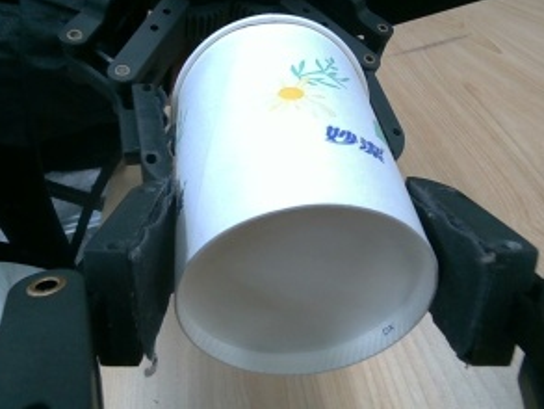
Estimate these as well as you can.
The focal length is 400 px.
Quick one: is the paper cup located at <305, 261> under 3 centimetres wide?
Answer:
No
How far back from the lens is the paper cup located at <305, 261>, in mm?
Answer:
About 80 millimetres
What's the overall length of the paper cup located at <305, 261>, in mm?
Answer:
About 97 millimetres
